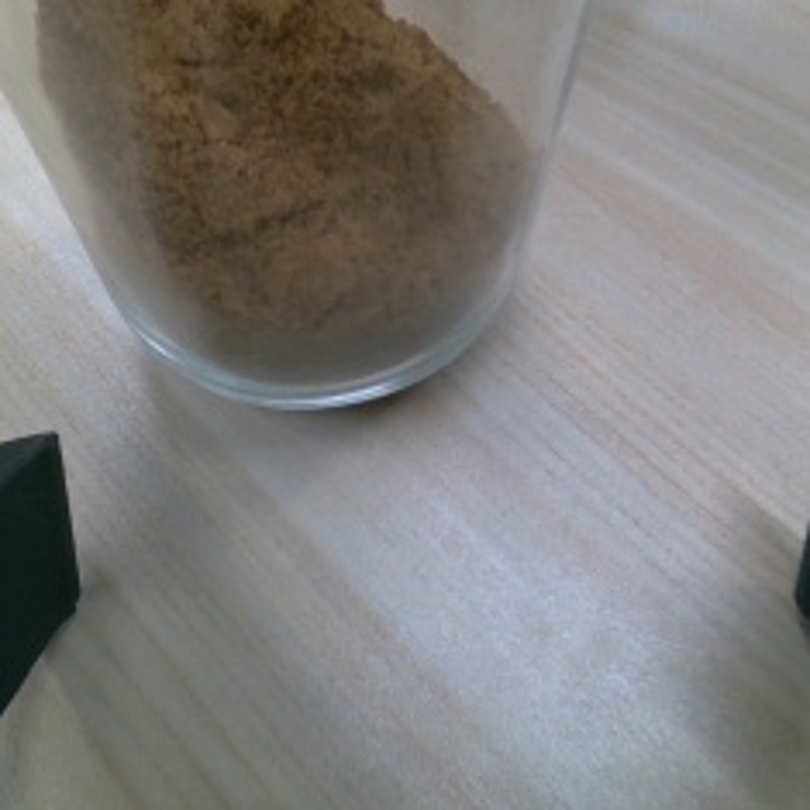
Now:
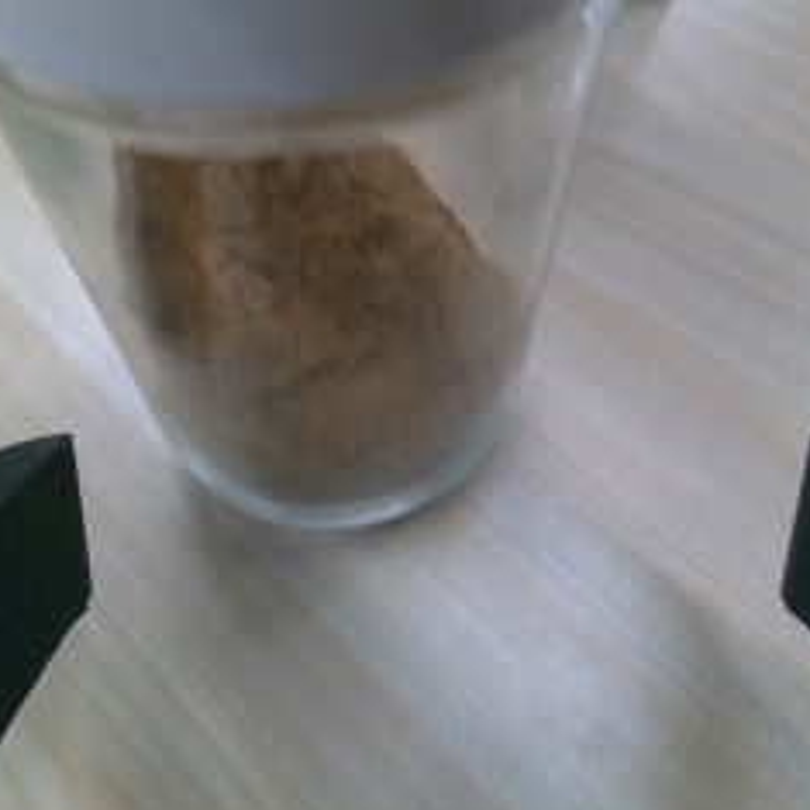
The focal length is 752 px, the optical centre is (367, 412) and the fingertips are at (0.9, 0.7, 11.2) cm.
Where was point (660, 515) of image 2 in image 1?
[673, 413]
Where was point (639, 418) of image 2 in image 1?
[654, 309]
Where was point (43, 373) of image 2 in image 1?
out of view
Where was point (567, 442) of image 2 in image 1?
[571, 332]
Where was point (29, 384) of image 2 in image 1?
out of view
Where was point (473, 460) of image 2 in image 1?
[465, 342]
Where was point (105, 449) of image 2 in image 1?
[51, 326]
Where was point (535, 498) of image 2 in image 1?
[534, 390]
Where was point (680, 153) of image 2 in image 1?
[712, 27]
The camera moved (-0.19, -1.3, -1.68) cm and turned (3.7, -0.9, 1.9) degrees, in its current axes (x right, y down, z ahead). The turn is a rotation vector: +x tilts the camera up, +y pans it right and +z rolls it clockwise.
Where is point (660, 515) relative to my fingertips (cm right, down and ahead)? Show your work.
Match in image 1: (673, 413)
Lens distortion: small
Corrected for the turn = (673, 413) rotated by (-3.7, 0.9, -1.9) degrees = (688, 451)
Disparity in y = 451 - 515 = -64 px
Pixels from centre = 451 - 412 = 39 px
Depth = (focal length * move down - pixels from centre * move ahead) / disparity = (752 * (-1.3) - 39 * (-1.68)) / (-64) = (-977.6 - (-65.52)) / (-64) = -912.08 / (-64) = 14.3 cm
Right of the camera = (x - centre x) * depth / focal length = (660 - 367) * 14.3 / 752 = 5.6 cm
Down from the camera = (y - centre y) * depth / focal length = (515 - 412) * 14.3 / 752 = 2.0 cm
Offset = (right, down, depth) - fingertips = (5.6, 2.0, 14.3) - (0.9, 0.7, 11.2) = (4.7, 1.3, 3.1) cm
Between the fingers? no
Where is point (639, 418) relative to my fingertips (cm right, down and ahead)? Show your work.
Match in image 1: (654, 309)
Lens distortion: small
Corrected for the turn = (654, 309) rotated by (-3.7, 0.9, -1.9) degrees = (663, 348)
Disparity in y = 348 - 418 = -70 px
Pixels from centre = 348 - 412 = -64 px
Depth = (focal length * move down - pixels from centre * move ahead) / disparity = (752 * (-1.3) - (-64) * (-1.68)) / (-70) = (-977.6 - 107.52) / (-70) = -1085.12 / (-70) = 15.5 cm
Right of the camera = (x - centre x) * depth / focal length = (639 - 367) * 15.5 / 752 = 5.6 cm
Down from the camera = (y - centre y) * depth / focal length = (418 - 412) * 15.5 / 752 = 0.1 cm
Offset = (right, down, depth) - fingertips = (5.6, 0.1, 15.5) - (0.9, 0.7, 11.2) = (4.7, -0.6, 4.3) cm
Between the fingers? no
